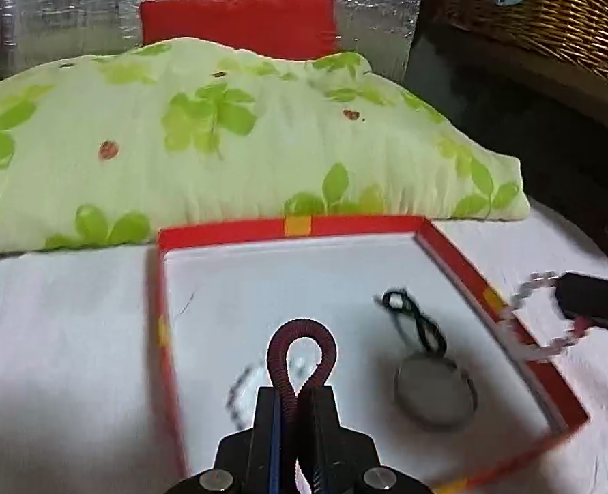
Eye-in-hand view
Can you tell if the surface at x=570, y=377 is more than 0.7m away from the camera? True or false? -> False
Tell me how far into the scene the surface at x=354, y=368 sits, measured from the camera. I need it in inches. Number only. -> 10.8
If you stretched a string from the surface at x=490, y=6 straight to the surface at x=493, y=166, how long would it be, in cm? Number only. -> 36.2
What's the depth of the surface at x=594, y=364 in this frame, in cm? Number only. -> 32.1
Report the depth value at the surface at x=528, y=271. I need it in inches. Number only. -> 17.3
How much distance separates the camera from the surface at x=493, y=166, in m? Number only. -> 0.507
